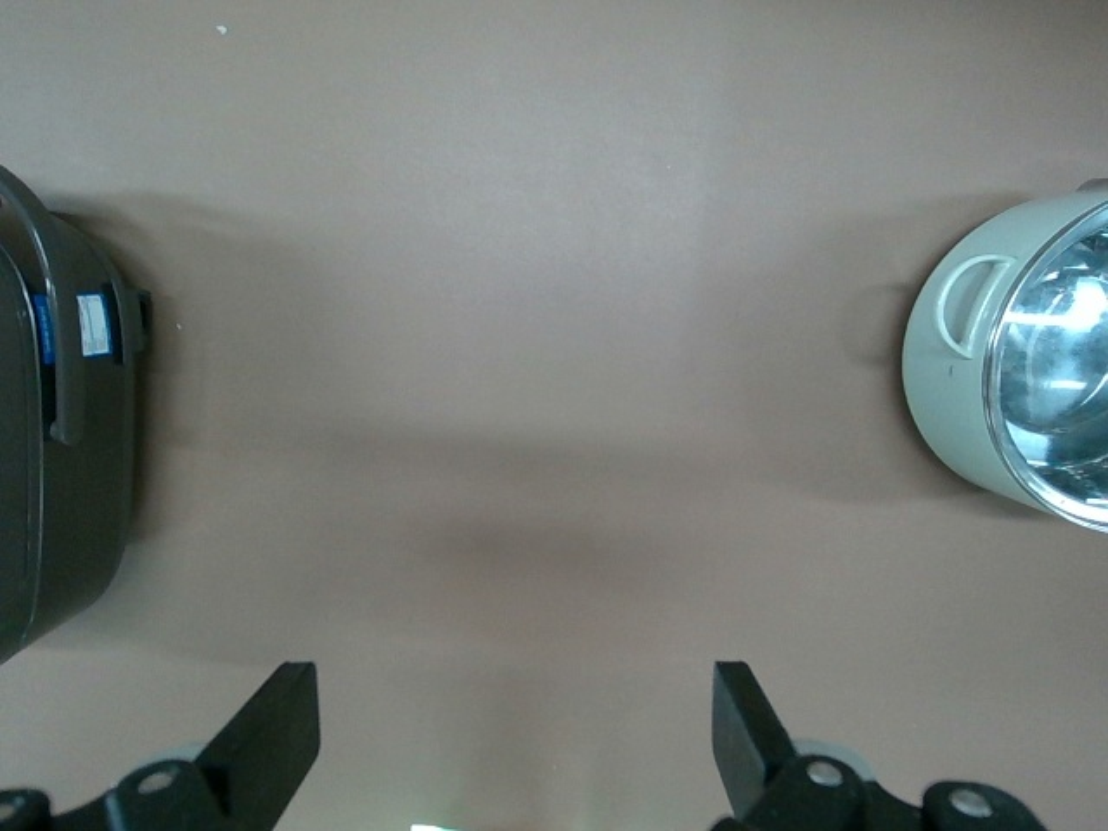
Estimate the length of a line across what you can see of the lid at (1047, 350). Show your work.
Actual span ≈ 17.8 cm
Edges: (1047, 248), (1047, 504)
Span in pixels = 504 - 248 = 256 px
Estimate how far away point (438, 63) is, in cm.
54.0
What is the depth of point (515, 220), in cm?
56.2
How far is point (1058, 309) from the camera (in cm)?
52.6
